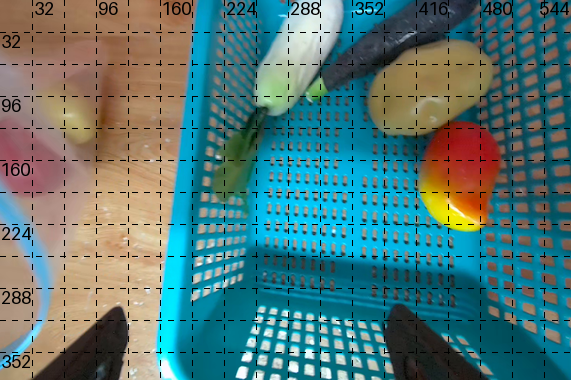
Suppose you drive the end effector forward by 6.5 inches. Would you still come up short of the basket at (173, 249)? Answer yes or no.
no

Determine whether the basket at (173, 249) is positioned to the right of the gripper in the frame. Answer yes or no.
no

